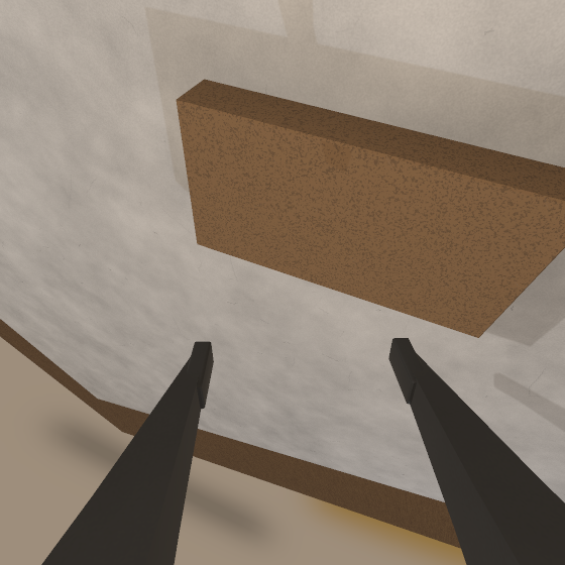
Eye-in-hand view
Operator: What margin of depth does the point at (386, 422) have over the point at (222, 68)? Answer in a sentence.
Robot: That's about 18.5 cm.
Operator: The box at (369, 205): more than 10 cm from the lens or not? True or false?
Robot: True
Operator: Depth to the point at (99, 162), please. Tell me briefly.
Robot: About 22.6 cm from the camera.
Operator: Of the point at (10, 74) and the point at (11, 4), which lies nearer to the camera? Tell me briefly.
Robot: Should be the point at (11, 4).
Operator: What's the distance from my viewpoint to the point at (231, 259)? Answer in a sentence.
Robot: That's 24.9 cm.
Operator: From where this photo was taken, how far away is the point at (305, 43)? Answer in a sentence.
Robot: The point at (305, 43) sits about 13.8 cm away.
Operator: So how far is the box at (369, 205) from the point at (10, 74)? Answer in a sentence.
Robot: That's roughly 21.2 cm.
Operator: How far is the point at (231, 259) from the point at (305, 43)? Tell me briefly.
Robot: Around 14.1 cm.
